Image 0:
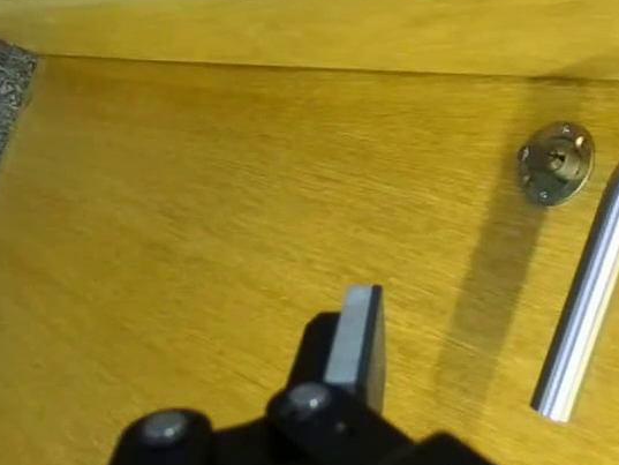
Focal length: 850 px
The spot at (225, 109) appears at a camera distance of 30 inches.
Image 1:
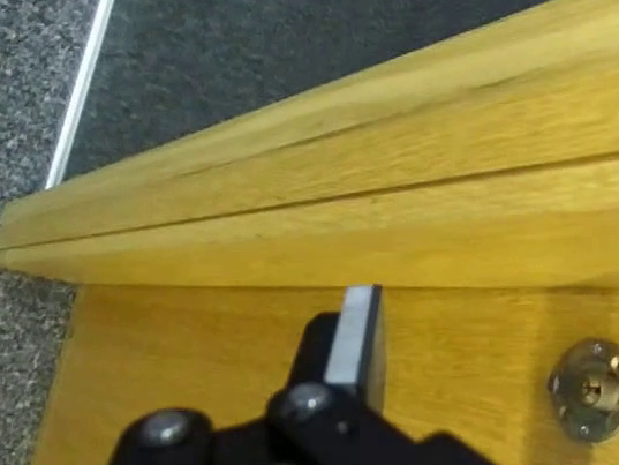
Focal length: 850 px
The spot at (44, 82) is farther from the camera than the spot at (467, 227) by 36 inches.
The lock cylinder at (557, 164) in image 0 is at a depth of 16 inches.
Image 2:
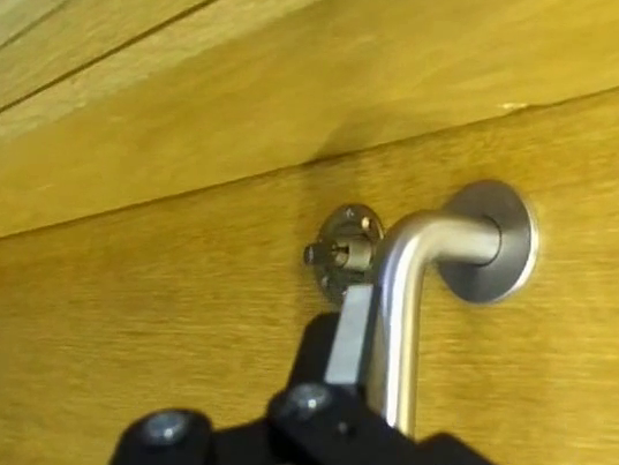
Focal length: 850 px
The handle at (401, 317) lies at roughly 11 inches from the camera.
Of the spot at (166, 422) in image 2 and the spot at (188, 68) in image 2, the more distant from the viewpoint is the spot at (188, 68) in image 2.
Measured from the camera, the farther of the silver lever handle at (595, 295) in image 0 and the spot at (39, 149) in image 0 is the spot at (39, 149) in image 0.
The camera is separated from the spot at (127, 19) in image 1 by 49 inches.
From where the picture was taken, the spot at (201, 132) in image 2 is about 14 inches away.
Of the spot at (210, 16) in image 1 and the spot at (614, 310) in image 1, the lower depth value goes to the spot at (614, 310) in image 1.
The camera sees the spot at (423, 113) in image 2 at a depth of 12 inches.
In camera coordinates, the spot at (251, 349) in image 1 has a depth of 28 inches.
